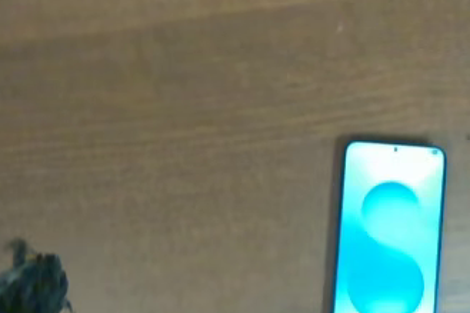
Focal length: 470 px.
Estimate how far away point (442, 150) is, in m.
0.343
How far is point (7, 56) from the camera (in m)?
0.347
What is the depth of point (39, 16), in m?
0.349
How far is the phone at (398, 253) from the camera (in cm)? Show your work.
Physical span ≈ 7.5 cm
Edges: (338, 249), (439, 256)
Apparent span = sqrt((439 - 338)^2 + (256 - 249)^2) = 101 px
Distance from the camera = focal length * physical span / apparent span = 470 * 7.5 / 101 = 34.9 cm
